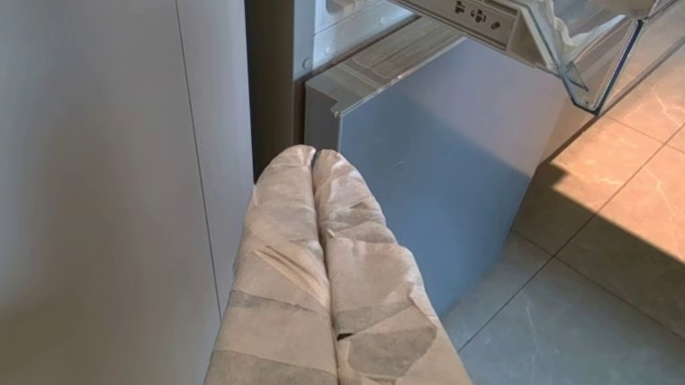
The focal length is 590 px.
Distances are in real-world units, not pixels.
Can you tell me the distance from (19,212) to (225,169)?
0.213 metres

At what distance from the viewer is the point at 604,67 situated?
19.76 inches

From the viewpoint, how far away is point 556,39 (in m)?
0.470

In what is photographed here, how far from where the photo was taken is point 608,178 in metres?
1.628

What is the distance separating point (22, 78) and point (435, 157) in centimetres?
50.7

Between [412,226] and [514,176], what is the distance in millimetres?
334

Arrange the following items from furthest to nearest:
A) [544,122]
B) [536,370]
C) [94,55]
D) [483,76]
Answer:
[536,370] > [544,122] > [483,76] > [94,55]

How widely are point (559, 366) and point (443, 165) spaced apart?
68.1 centimetres

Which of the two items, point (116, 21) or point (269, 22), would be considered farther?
point (269, 22)

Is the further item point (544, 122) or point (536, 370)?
point (536, 370)

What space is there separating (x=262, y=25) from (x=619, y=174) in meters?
1.362

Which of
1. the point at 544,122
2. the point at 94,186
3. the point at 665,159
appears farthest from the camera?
the point at 665,159

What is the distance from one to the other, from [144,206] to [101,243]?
0.050 meters

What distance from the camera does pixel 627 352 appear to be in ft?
4.266

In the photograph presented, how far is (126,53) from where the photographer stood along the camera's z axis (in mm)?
409

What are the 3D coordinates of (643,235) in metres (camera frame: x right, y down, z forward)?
(0.700, 0.102, 1.514)

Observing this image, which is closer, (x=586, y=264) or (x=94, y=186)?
(x=94, y=186)

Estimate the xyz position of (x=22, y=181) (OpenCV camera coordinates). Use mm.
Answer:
(-232, -9, 396)

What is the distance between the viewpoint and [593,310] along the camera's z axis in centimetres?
135.9

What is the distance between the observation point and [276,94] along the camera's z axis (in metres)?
0.572

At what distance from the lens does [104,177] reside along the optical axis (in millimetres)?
457

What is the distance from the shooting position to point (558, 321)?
132.8 centimetres

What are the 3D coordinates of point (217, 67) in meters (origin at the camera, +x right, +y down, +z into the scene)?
(-0.109, -0.107, 0.494)
